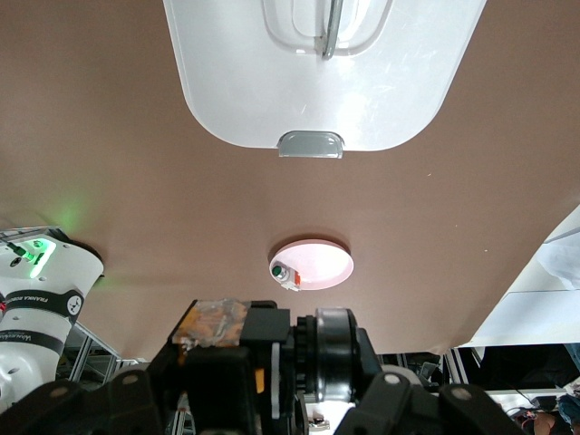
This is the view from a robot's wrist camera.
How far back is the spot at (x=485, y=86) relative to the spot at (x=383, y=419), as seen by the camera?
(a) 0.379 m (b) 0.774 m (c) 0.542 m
(a)

